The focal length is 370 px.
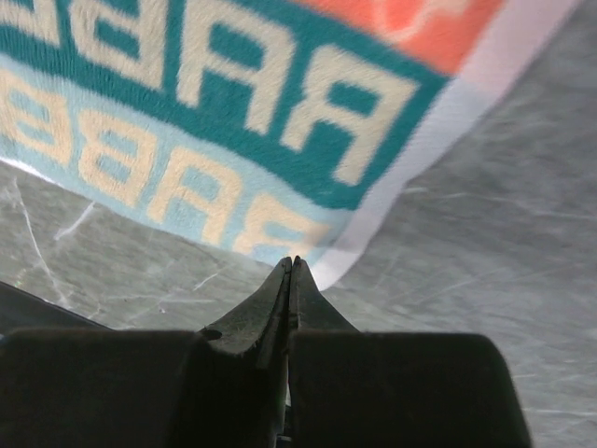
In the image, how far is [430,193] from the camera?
0.472ft

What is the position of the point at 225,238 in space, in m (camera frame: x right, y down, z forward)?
(-0.042, 0.009, 0.191)

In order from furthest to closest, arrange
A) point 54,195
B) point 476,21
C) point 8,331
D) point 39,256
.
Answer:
point 8,331
point 39,256
point 54,195
point 476,21

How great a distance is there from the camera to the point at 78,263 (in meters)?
0.246

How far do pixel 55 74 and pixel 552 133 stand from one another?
0.608 ft

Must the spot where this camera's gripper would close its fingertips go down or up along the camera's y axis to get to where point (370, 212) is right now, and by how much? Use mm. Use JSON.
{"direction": "up", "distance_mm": 23}

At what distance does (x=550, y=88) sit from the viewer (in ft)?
0.356

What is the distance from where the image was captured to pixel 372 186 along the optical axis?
148 mm

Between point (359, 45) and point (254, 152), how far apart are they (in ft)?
0.194

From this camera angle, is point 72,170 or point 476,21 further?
point 72,170

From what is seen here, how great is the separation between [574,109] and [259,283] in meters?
0.164

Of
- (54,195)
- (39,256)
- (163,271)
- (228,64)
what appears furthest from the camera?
(39,256)

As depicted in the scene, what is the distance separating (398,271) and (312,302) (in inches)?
3.65

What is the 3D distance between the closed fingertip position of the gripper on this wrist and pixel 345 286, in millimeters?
55

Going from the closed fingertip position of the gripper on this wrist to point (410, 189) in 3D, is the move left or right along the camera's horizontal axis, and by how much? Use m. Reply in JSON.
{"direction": "right", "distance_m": 0.047}

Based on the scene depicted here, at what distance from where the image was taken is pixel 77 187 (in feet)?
0.627

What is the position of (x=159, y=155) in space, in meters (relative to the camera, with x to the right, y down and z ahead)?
(-0.065, -0.030, 0.163)

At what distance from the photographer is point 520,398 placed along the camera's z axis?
0.233 meters

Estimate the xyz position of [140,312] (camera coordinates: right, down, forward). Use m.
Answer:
(-0.125, 0.068, 0.274)

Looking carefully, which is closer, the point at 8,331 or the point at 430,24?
the point at 430,24

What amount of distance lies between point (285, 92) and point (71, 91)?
0.303 feet

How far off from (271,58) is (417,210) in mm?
81

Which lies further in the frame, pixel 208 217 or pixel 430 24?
pixel 208 217

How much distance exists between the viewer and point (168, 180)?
172 millimetres

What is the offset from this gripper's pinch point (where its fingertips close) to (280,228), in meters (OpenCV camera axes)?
(-0.007, -0.015, 0.027)

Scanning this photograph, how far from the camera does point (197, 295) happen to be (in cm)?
23.8

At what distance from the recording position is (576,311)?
169 millimetres
